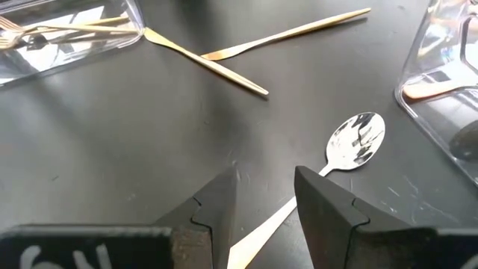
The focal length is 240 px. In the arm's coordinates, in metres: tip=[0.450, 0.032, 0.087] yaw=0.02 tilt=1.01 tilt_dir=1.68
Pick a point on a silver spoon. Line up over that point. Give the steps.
Silver spoon: at (355, 139)
Where the gripper would land: (273, 233)
Offset right in the image ~ 0.076 m
Offset up in the image ~ 0.070 m
Image right, in the arm's axes = (cos(yaw), sin(yaw)) = (cos(0.02), sin(0.02)) = (1.000, 0.020)
Image up, in the arm's axes = (-sin(yaw), cos(yaw)) = (-0.020, 1.000)
Move = offset right * image right + offset up * image up = 0.076 * (1.000, 0.020) + 0.070 * (-0.020, 1.000) = (0.075, 0.072) m
Goal = tip + move = (0.450, 0.032) + (0.075, 0.072) = (0.525, 0.104) m
Distance to move = sqrt(0.075**2 + 0.072**2) = 0.104 m
Lined up before the move (within 0.02 m)? 0.104 >= 0.02, so no
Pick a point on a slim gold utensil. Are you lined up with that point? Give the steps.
Slim gold utensil: at (153, 36)
Where the gripper would land: (273, 233)
Offset right in the image ~ -0.147 m
Offset up in the image ~ 0.265 m
Image right, in the arm's axes = (cos(yaw), sin(yaw)) = (cos(0.02), sin(0.02)) = (1.000, 0.020)
Image up, in the arm's axes = (-sin(yaw), cos(yaw)) = (-0.020, 1.000)
Move = offset right * image right + offset up * image up = -0.147 * (1.000, 0.020) + 0.265 * (-0.020, 1.000) = (-0.152, 0.262) m
Goal = tip + move = (0.450, 0.032) + (-0.152, 0.262) = (0.298, 0.294) m
Distance to move = sqrt((-0.152)**2 + 0.262**2) = 0.303 m
Lined up (within 0.02 m)? 0.303 >= 0.02, so no
